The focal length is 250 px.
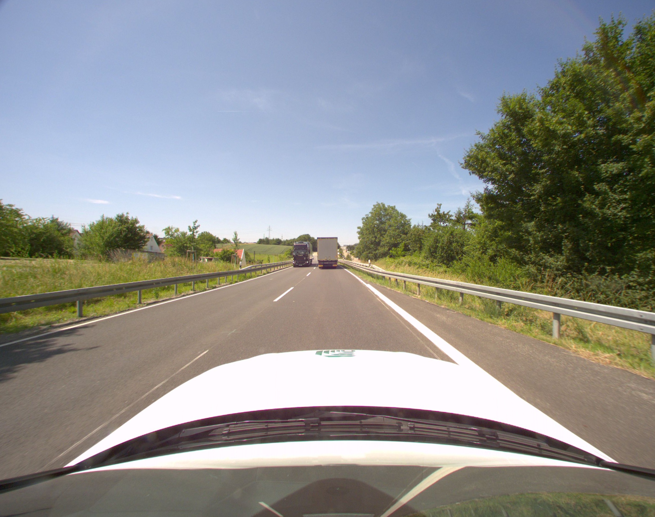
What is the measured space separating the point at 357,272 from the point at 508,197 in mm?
15362

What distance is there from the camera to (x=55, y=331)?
5.49m

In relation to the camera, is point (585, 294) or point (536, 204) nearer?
point (585, 294)

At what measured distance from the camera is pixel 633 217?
22.2ft

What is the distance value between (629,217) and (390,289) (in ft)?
24.9

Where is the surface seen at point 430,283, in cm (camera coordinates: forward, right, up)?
(900, 363, -96)

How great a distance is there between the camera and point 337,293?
10484mm

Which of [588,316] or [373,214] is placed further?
[373,214]

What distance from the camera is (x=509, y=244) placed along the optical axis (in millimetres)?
9773

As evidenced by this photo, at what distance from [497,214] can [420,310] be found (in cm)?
655

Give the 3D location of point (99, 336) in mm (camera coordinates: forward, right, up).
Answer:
(5090, -4833, -1632)

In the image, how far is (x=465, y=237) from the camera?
88.1ft

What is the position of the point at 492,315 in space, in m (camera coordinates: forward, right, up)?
(6.14, 4.02, -1.44)

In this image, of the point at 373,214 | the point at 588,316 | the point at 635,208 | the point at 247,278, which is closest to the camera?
the point at 588,316

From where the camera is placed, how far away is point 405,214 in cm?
4575

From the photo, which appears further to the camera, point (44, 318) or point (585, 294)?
point (585, 294)

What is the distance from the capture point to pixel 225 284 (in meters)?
15.4

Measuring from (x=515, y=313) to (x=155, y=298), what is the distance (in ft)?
39.6

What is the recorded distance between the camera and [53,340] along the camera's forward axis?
4991mm

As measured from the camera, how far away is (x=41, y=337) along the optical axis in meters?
5.08

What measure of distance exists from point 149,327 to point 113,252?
2754cm

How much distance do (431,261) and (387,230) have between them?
19.4 metres

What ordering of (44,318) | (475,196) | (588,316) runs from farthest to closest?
(475,196), (44,318), (588,316)
